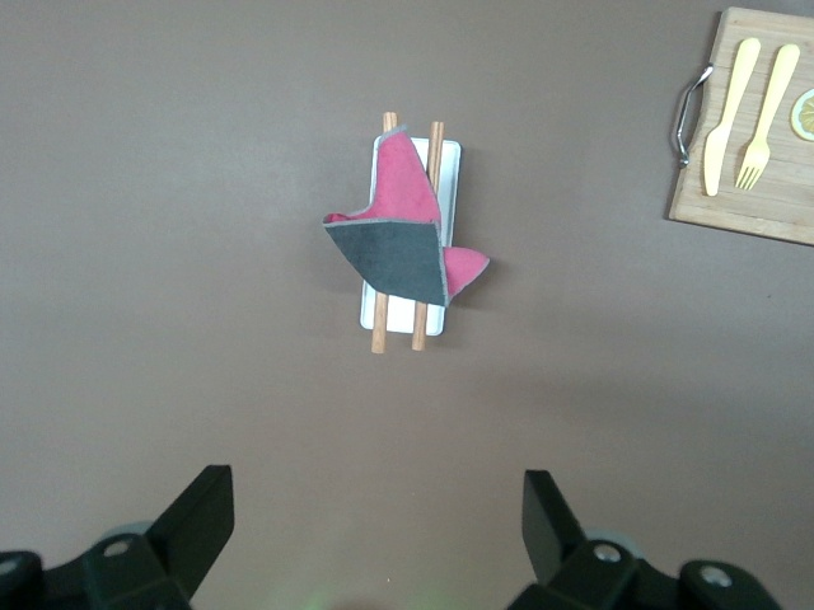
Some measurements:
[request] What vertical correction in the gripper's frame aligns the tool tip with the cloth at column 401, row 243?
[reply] 10.0 centimetres up.
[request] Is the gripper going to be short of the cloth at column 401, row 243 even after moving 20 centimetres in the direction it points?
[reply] Yes.
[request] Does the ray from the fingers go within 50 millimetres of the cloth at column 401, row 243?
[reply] No.
